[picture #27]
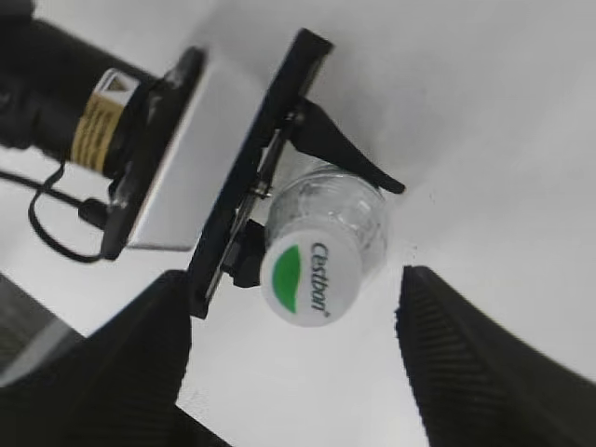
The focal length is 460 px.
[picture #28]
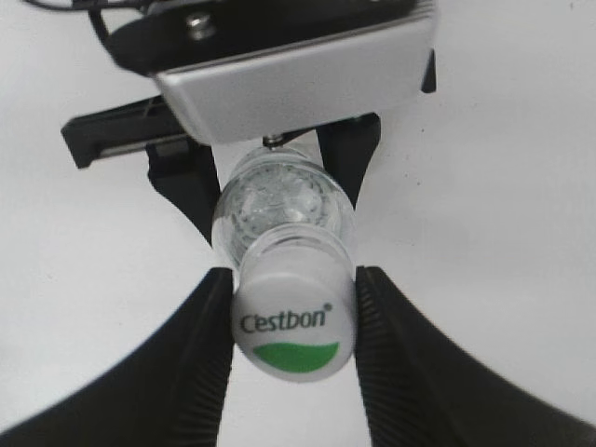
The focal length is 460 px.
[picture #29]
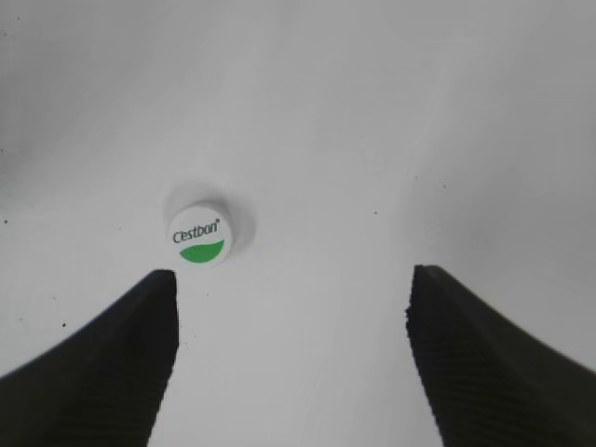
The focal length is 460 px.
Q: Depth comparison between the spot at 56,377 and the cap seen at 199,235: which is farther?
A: cap seen at 199,235
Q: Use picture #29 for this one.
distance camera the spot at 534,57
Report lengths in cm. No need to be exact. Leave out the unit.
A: 21
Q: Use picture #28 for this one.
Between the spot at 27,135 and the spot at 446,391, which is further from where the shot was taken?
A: spot at 27,135
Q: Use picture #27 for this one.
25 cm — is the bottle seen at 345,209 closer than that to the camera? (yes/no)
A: yes
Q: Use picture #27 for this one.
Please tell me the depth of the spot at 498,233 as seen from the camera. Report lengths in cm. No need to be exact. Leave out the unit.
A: 30
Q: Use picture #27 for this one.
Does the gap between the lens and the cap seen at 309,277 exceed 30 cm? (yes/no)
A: no
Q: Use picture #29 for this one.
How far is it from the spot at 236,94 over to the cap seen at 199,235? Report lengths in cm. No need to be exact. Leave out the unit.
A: 7
